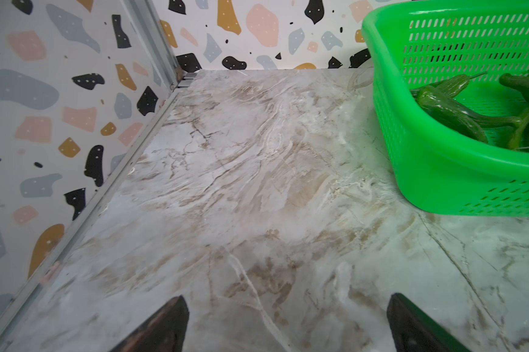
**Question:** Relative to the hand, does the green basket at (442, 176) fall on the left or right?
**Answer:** right

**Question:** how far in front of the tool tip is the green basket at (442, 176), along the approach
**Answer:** 7.4 cm

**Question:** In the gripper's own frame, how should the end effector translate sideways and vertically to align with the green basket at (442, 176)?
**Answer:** right 11.2 cm / up 2.8 cm

